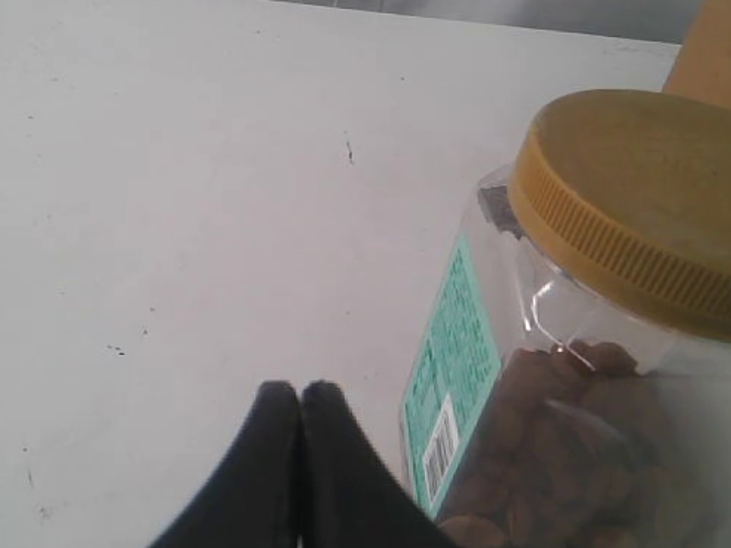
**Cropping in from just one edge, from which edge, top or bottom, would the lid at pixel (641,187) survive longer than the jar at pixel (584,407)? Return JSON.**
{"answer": "bottom"}

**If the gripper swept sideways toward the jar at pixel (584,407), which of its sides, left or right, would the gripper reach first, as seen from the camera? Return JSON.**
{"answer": "left"}

